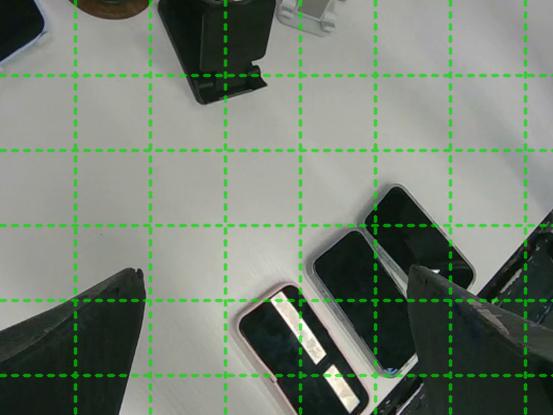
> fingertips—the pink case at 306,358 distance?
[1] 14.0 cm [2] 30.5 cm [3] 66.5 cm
2
